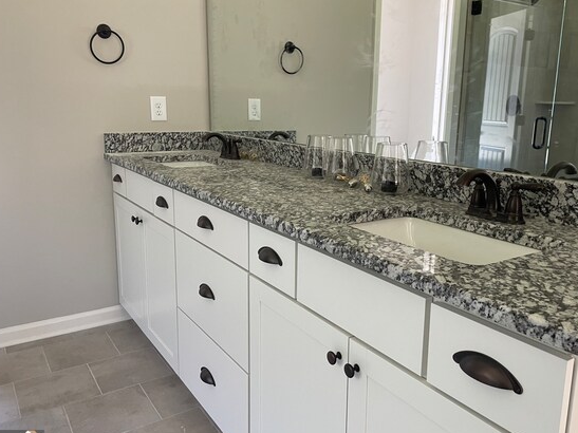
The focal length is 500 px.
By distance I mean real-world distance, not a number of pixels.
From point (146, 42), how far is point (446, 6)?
159cm

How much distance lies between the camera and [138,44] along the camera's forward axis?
2.53 meters

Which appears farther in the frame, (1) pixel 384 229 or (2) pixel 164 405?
(2) pixel 164 405

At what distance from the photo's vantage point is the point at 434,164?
1.51 m

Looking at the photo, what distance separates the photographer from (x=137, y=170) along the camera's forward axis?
2187 millimetres

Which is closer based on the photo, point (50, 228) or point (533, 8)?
point (533, 8)

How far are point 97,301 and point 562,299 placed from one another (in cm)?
246

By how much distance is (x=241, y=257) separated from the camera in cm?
143

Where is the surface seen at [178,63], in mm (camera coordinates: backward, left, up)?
(-2663, 592, 817)

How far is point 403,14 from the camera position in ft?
5.89

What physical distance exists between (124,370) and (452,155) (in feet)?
5.57

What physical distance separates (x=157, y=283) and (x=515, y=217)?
1474 millimetres

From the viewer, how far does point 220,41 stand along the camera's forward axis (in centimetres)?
269

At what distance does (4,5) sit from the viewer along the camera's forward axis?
7.23ft

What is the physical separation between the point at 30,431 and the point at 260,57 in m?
1.90

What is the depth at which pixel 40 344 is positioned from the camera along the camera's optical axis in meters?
2.51

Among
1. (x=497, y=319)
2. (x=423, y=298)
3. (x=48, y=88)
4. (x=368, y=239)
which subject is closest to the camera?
(x=497, y=319)

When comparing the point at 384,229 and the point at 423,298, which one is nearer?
the point at 423,298

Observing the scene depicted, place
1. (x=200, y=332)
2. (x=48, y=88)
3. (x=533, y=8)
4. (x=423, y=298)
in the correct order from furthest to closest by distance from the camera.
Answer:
(x=48, y=88) → (x=200, y=332) → (x=533, y=8) → (x=423, y=298)

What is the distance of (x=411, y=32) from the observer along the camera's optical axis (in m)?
1.75

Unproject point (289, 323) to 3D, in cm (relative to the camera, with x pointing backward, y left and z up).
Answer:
(-124, 0, -26)

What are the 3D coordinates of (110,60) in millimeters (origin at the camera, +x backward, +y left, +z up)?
(-2470, 880, 769)

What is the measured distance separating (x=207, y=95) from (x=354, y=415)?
2.15 meters
